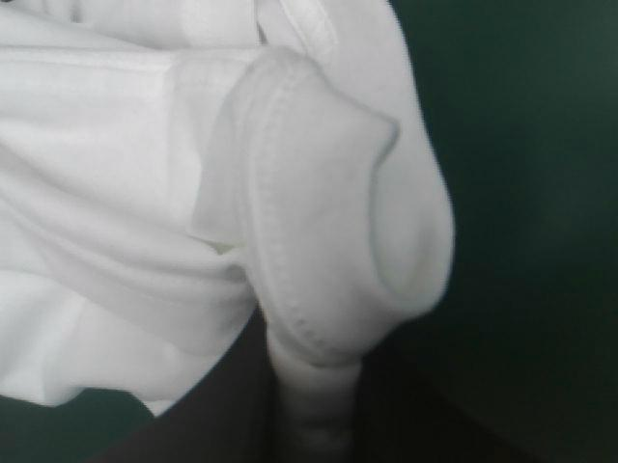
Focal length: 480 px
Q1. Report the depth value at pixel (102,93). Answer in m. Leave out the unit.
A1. 0.126

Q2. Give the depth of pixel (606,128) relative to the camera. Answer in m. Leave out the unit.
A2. 0.087

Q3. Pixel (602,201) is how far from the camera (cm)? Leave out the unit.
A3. 8.9

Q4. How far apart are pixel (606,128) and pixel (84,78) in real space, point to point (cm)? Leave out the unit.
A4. 12.1

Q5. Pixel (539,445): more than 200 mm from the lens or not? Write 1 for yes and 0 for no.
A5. 0

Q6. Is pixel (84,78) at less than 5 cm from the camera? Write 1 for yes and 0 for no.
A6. 0

